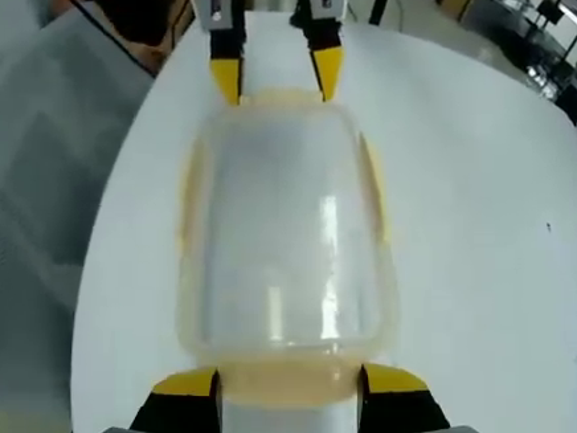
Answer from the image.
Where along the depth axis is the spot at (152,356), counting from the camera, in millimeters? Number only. 181
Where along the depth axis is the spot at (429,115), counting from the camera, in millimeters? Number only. 355
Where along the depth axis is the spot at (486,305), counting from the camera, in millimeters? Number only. 224
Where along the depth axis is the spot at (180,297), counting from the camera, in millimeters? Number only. 203
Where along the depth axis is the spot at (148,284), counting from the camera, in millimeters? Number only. 209
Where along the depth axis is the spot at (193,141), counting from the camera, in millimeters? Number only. 285
